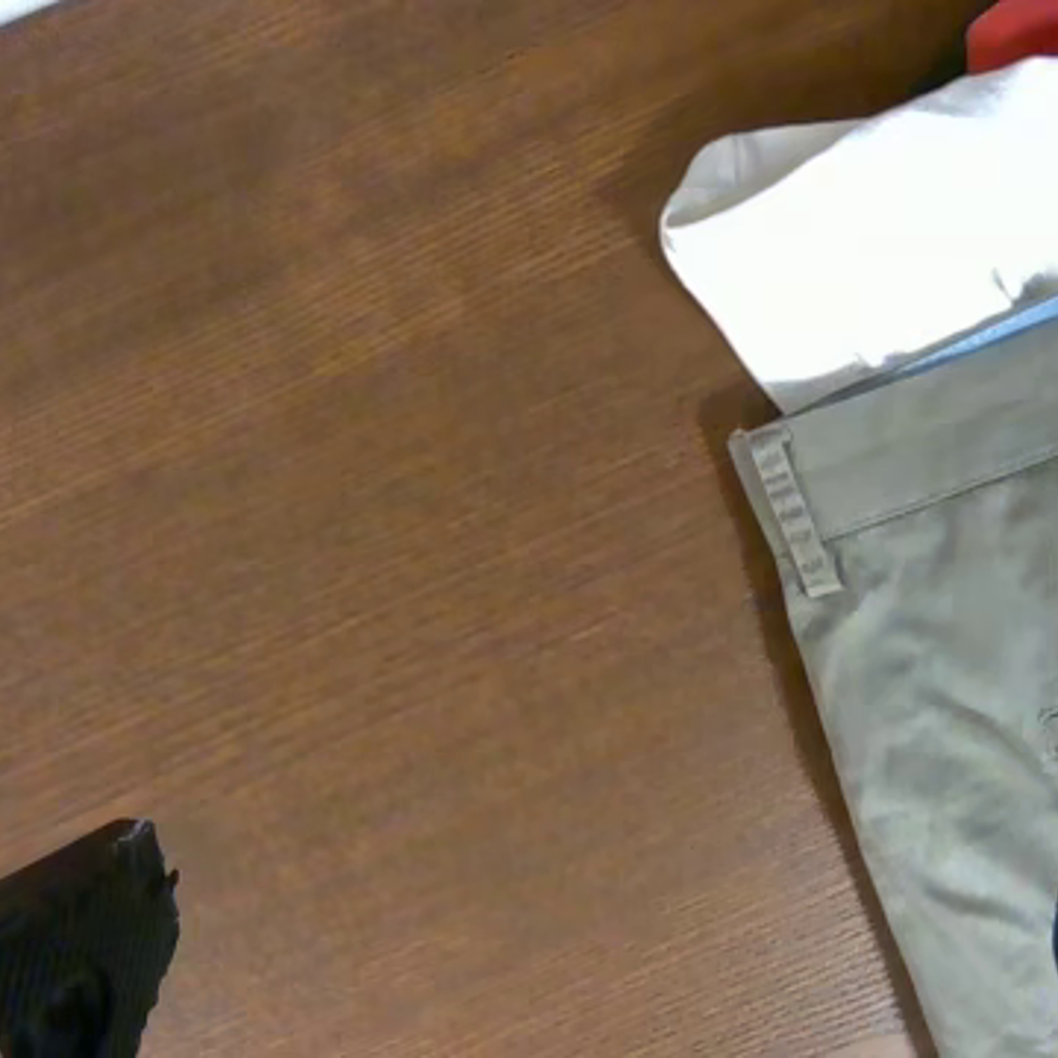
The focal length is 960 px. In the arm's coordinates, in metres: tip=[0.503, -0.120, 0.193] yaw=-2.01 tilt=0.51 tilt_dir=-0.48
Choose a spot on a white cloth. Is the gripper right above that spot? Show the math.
White cloth: pixel (947, 221)
Where the gripper would land: (602, 692)
Gap right in the picture: about 0.096 m
Gap up in the picture: about 0.135 m
Picture right, in the arm's axes = (cos(yaw), sin(yaw)) = (cos(-2.01), sin(-2.01)) = (-0.425, -0.905)
Picture up, in the arm's axes = (-sin(yaw), cos(yaw)) = (0.905, -0.425)
Move = gap right * picture right + gap up * picture up = 0.096 * (-0.425, -0.905) + 0.135 * (0.905, -0.425) = (0.081, -0.144) m
New position = tip + move = (0.503, -0.120) + (0.081, -0.144) = (0.584, -0.264) m
Distance to move = sqrt(0.081^2 + (-0.144)^2) = 0.165 m
Lined up (within 0.02 m)? 0.165 >= 0.02, so no
